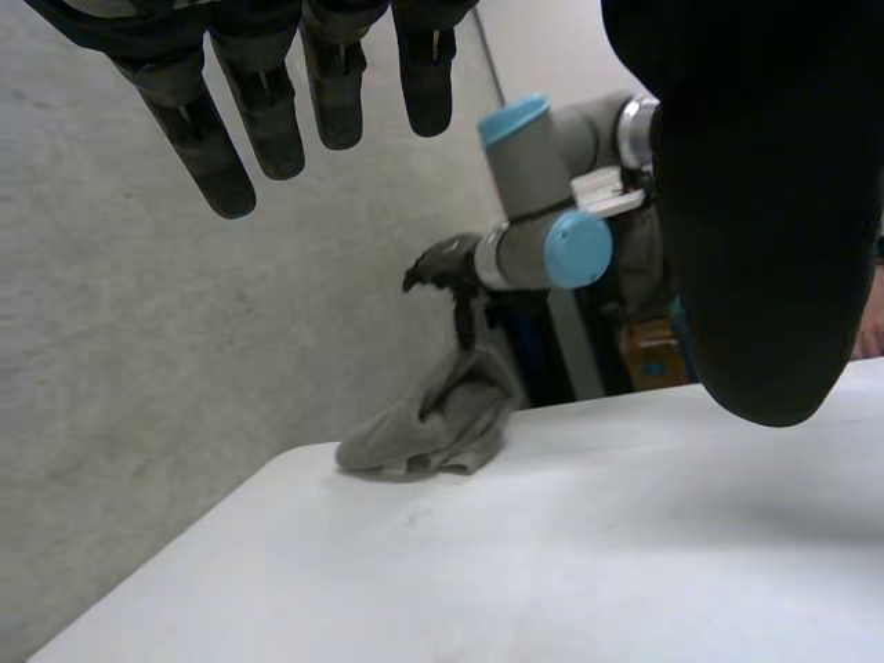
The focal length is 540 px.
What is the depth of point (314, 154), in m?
1.20
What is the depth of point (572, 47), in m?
2.35
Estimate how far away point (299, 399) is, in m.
1.01
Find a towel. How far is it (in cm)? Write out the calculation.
Position in the image: (449, 421)
Edge pixels: (387, 475), (511, 372)
Apparent size = √((511 - 387)² + (475 - 372)²) = 161 px
Physical size ≈ 20.0 cm
Distance = focal length × physical size / apparent size = 540 × 20.0 / 161 = 67.1 cm
